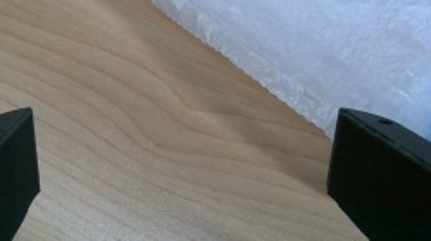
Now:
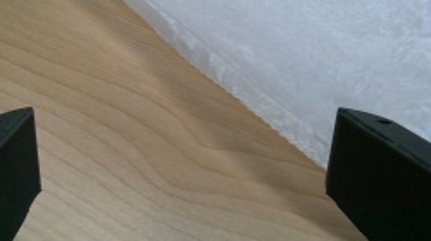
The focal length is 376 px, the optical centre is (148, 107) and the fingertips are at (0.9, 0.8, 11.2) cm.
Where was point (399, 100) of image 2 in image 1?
[383, 64]
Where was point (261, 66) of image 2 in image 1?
[250, 26]
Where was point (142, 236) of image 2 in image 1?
[129, 196]
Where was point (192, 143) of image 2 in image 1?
[179, 106]
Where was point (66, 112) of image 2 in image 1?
[49, 76]
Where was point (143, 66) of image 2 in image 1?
[129, 31]
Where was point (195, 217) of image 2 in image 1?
[183, 177]
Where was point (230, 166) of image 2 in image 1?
[218, 128]
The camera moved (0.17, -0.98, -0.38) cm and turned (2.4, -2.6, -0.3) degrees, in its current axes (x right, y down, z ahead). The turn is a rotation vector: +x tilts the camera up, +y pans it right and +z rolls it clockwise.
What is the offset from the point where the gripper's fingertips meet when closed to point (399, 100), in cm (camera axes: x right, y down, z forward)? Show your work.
In image 1: (383, 64)
Lens distortion: small
Without the rotation = (383, 64) rotated by (-2.4, 2.6, 0.3) degrees = (407, 80)
Disparity in y = 80 - 100 = -20 px
Pixels from centre = 80 - 107 = -27 px
Depth = (focal length * move down - pixels from centre * move ahead) / disparity = (376 * (-0.98) - (-27) * (-0.38)) / (-20) = (-368.48 - 10.26) / (-20) = -378.74 / (-20) = 18.9 cm
Right of the camera ≈ 12.8 cm
Down from the camera ≈ -0.4 cm
Offset = (right, down, depth) - fingertips = (12.8, -0.4, 18.9) - (0.9, 0.8, 11.2) = (11.9, -1.2, 7.7) cm
Is that point where the fingertips would close? no
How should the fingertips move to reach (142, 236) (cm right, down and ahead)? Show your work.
In image 1: (129, 196)
Lens distortion: small
Without the rotation = (129, 196) rotated by (-2.4, 2.6, 0.3) degrees = (145, 213)
Disparity in y = 213 - 236 = -23 px
Pixels from centre = 213 - 107 = 106 px
Depth = (focal length * move down - pixels from centre * move ahead) / disparity = (376 * (-0.98) - 106 * (-0.38)) / (-23) = (-368.48 - (-40.28)) / (-23) = -328.2 / (-23) = 14.3 cm
Right of the camera = (x - centre x) * depth / focal length = (142 - 148) * 14.3 / 376 = -0.2 cm
Down from the camera = (y - centre y) * depth / focal length = (236 - 107) * 14.3 / 376 = 4.9 cm
Offset = (right, down, depth) - fingertips = (-0.2, 4.9, 14.3) - (0.9, 0.8, 11.2) = (-1.1, 4.1, 3.1) cm
Is that point where the fingertips would close? no
